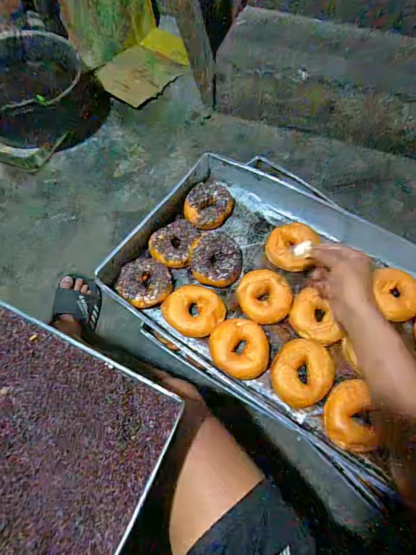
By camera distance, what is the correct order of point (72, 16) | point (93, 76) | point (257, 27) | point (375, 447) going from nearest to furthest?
point (375, 447), point (257, 27), point (72, 16), point (93, 76)

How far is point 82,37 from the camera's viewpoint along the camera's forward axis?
1.28 m

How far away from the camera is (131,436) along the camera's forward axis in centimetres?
43.8

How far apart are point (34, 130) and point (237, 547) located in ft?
4.08

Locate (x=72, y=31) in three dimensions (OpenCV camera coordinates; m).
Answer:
(-0.488, -0.884, 1.263)

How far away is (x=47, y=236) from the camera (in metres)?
1.04

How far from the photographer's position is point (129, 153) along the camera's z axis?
1.21m

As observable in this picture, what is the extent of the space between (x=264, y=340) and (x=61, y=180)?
2.932 ft

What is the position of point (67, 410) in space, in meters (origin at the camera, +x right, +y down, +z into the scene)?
(-0.180, 0.170, 0.449)

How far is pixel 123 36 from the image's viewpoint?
1.33 m

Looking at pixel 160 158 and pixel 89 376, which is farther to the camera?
pixel 160 158

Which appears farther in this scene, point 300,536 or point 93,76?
point 93,76

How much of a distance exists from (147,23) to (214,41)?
0.36 m

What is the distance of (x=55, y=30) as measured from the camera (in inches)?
49.84

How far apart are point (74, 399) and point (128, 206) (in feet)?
2.56

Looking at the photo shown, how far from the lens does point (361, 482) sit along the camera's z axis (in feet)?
1.60

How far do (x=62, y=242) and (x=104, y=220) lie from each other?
0.14 meters

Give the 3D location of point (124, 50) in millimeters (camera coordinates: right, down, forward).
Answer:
(-320, -875, 1353)

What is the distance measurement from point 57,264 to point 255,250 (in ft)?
2.04

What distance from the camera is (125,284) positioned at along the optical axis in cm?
61.4

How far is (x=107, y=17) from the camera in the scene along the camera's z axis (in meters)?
1.28

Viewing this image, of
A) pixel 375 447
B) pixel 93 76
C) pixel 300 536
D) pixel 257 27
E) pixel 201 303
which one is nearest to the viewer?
pixel 300 536

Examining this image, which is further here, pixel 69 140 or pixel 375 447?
pixel 69 140
